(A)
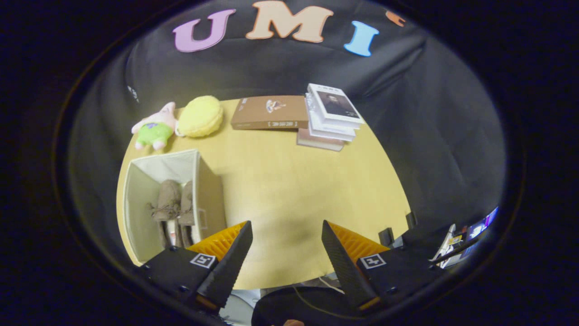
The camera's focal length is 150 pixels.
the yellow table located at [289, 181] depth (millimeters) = 429
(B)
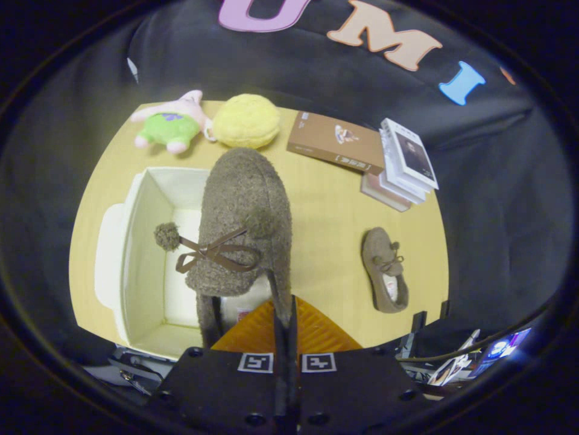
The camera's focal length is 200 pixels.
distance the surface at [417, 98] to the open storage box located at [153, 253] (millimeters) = 1009
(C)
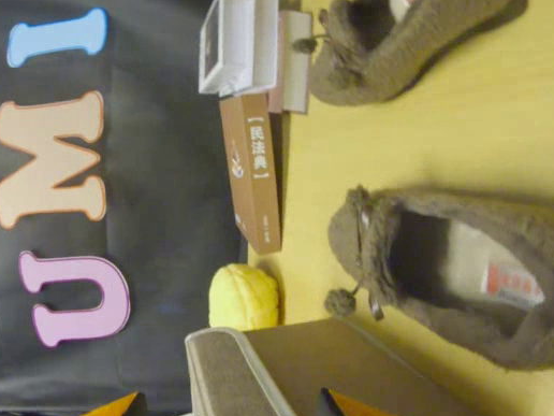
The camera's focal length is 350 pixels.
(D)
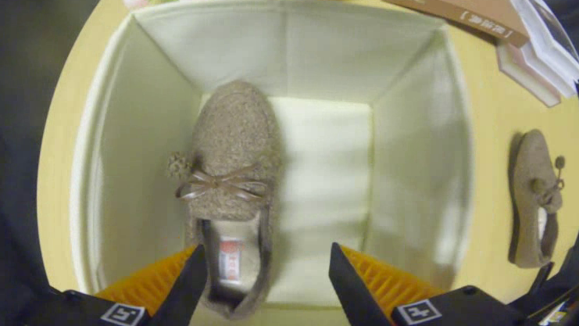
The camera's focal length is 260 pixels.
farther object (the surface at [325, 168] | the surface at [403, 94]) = surface at [325, 168]
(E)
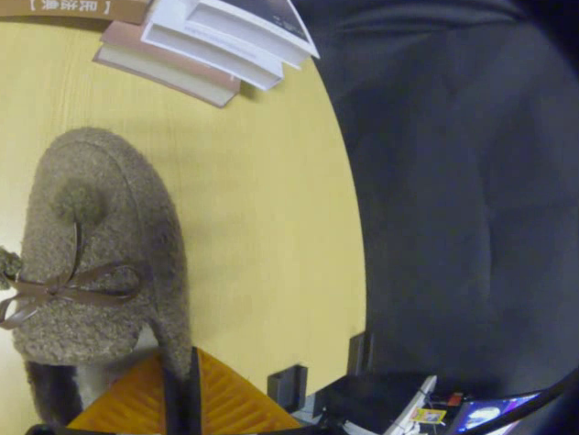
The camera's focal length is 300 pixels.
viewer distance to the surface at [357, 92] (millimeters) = 879
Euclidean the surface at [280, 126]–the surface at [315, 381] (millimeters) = 401
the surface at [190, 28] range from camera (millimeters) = 240
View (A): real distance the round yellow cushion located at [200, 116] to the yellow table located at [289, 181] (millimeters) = 368
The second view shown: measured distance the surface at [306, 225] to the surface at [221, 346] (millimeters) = 375
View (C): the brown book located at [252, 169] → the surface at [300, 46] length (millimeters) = 220
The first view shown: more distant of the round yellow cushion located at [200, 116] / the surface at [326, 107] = surface at [326, 107]
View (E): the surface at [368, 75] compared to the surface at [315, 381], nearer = surface at [315, 381]
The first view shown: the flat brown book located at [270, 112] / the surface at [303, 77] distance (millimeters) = 399
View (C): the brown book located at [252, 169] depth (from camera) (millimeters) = 528
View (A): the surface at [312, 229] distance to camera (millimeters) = 367
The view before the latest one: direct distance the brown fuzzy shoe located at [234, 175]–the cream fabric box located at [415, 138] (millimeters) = 138
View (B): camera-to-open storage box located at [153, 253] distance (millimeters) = 265
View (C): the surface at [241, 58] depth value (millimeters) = 468
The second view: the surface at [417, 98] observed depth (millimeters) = 528
